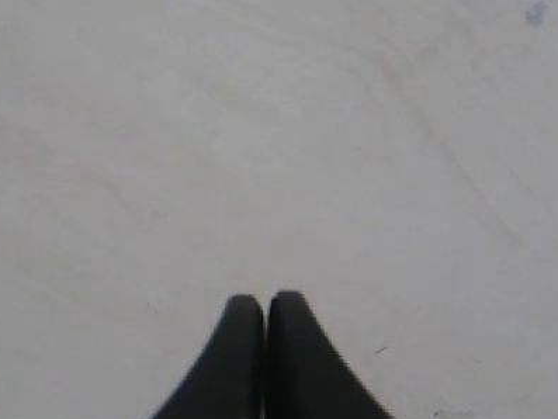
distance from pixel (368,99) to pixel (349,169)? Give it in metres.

Taking depth into account, pixel (368,99) and pixel (349,169) are 0.018 metres apart.

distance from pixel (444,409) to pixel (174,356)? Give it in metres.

Taking depth into account, pixel (444,409) and pixel (174,356) are 0.076 metres apart.

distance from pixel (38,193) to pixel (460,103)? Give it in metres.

Taking depth into account, pixel (38,193) and pixel (460,103) are 0.112 metres apart.

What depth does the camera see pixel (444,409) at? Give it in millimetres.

The distance between the lens and pixel (444,409) is 193 millimetres.

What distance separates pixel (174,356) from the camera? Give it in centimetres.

From the lens, pixel (174,356) is about 20.2 centimetres away.

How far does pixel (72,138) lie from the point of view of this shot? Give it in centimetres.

Seen from the camera, pixel (72,138) lies at a depth of 17.9 centimetres.

